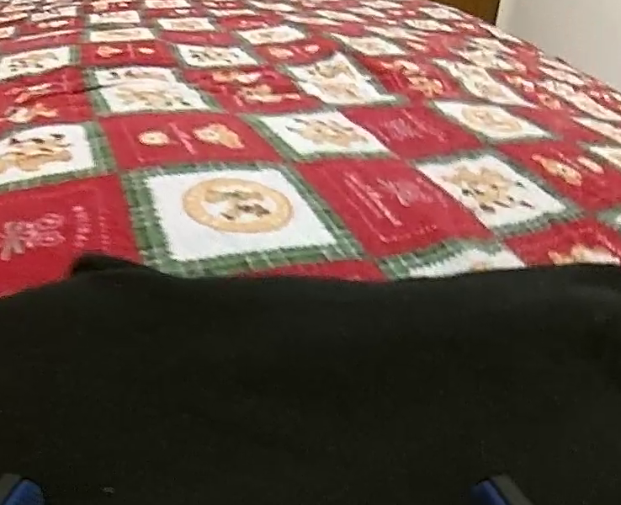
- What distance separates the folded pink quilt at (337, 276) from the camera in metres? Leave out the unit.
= not found
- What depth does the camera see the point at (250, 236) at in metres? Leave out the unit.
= 0.22
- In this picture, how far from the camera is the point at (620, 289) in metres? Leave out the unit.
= 0.20
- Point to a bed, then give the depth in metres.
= (235, 153), 0.29 meters
